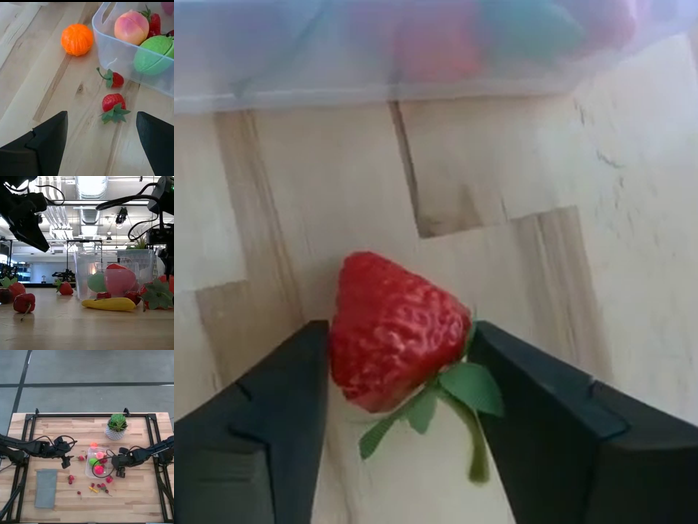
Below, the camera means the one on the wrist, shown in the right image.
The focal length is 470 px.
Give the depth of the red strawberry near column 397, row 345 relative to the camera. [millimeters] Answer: It's about 96 mm away.
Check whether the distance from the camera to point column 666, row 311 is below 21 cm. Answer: yes
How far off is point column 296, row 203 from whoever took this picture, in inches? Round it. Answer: The depth is 4 in.
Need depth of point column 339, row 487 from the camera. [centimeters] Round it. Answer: Point column 339, row 487 sits about 12 cm away.
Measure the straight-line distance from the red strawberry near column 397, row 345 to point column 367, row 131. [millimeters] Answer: Looks like 56 mm.
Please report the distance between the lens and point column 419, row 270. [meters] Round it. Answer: The depth is 0.12 m.
